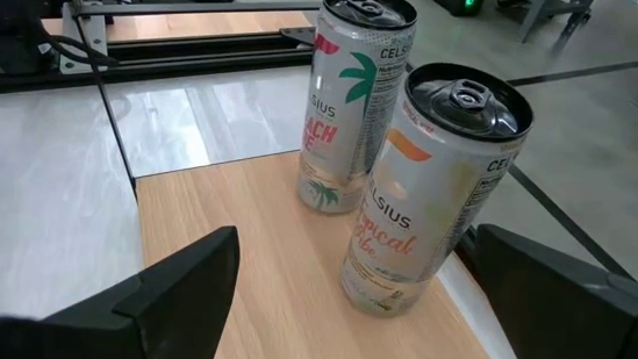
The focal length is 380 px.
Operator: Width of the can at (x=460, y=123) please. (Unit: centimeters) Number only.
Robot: 5.3
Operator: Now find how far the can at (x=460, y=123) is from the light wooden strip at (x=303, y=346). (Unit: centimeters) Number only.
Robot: 16.4
